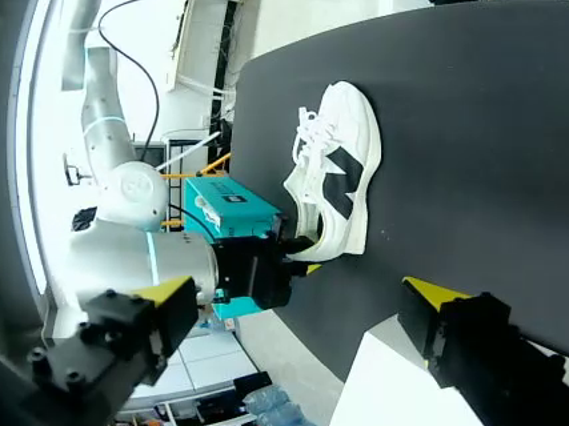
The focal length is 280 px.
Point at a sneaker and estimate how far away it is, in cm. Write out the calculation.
Pixel: (335, 171)
Opposite edges: (315, 262), (348, 83)
Size in pixels = sqrt((348 - 315)^2 + (262 - 83)^2) = 182 px
True size: about 28.6 cm
Distance = focal length * true size / size in pixels = 280 * 28.6 / 182 = 44.0 cm
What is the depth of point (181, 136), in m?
3.176
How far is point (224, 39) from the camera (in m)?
3.197
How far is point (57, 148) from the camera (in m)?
2.345
